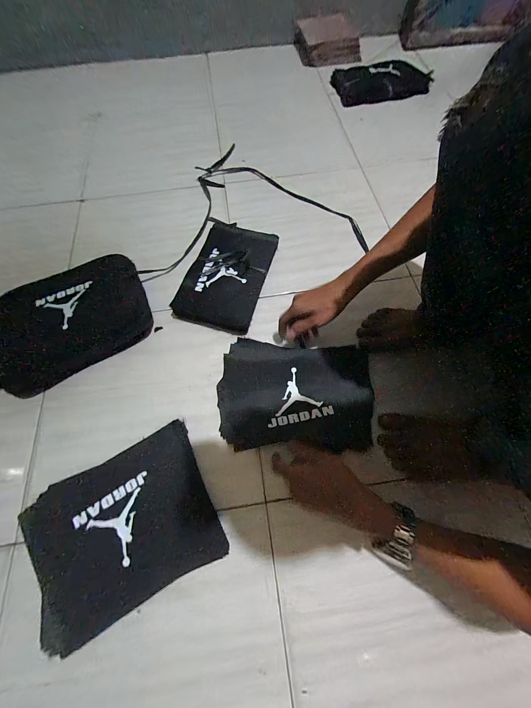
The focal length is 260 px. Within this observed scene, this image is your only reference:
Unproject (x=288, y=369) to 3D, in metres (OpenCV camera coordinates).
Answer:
(0.043, 0.030, 0.497)

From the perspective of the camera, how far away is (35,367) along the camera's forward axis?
0.501m

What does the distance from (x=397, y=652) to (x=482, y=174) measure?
0.617 meters

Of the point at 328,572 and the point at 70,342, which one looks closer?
the point at 328,572

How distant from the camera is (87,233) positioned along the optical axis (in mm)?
670

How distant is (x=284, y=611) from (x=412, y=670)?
0.594 ft

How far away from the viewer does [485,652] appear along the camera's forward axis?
35.4 cm

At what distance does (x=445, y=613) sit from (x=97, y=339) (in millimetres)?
738

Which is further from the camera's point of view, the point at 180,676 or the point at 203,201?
the point at 203,201

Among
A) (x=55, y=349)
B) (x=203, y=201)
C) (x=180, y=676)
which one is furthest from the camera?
(x=203, y=201)

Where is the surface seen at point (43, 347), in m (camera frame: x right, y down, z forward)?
(-0.430, -0.013, 0.507)

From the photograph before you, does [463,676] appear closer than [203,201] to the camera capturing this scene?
Yes

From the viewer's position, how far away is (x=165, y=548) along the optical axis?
15.00 inches

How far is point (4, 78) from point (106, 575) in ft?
2.840

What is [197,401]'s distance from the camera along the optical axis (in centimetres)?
49.2

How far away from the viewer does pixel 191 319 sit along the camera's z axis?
55.5cm

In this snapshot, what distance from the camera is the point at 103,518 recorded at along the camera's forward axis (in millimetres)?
389

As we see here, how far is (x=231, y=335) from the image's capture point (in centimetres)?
53.8

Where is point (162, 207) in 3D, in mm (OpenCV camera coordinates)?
(-259, -371, 661)

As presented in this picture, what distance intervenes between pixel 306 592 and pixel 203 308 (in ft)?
1.681

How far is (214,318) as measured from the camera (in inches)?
21.94

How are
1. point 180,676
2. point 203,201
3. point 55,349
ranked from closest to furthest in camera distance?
point 180,676, point 55,349, point 203,201

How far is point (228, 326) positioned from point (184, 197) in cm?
40.0
